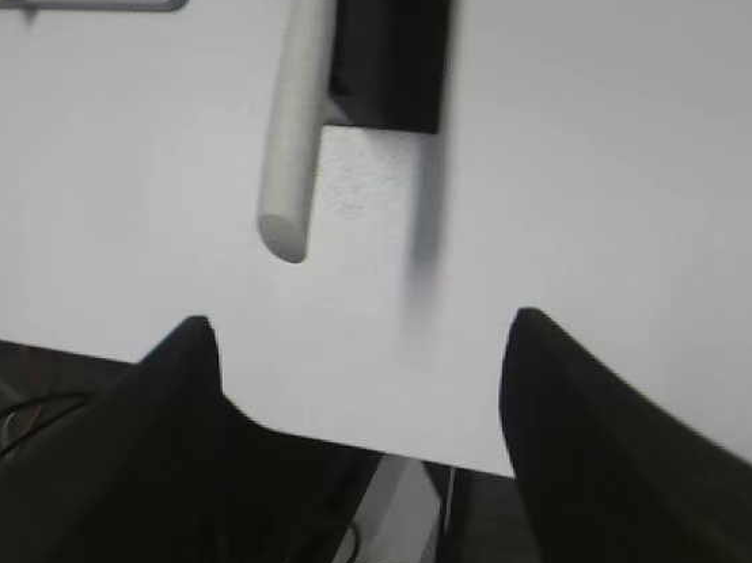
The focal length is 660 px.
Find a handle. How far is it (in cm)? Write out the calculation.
Location: (304, 67)
Edges: (276, 90), (326, 97)
Size in pixels = √((326 - 276)² + (97 - 90)²) = 50 px
True size ≈ 1.9 cm
Depth = focal length · true size / size in pixels = 660 · 1.9 / 50 = 25.1 cm
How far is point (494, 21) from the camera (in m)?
0.378
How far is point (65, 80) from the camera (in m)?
0.427
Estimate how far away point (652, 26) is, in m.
0.361
